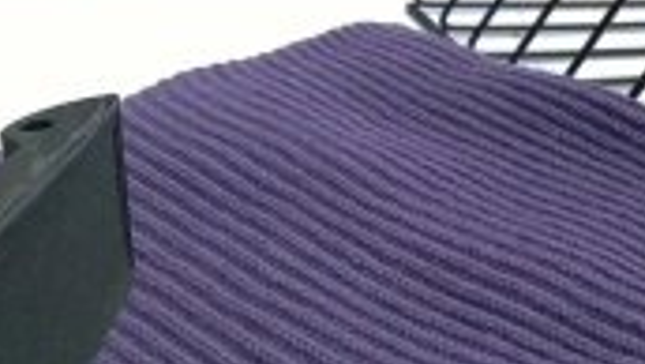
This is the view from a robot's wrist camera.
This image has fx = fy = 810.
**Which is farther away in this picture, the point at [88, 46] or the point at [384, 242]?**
My answer is the point at [88, 46].

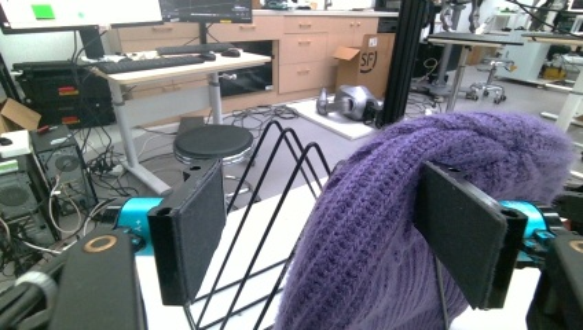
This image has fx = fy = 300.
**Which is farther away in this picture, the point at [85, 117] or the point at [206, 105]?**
My answer is the point at [85, 117].

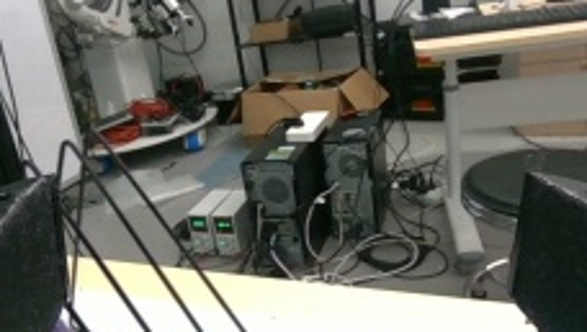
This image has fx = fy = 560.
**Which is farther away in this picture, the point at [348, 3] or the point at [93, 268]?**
My answer is the point at [348, 3].

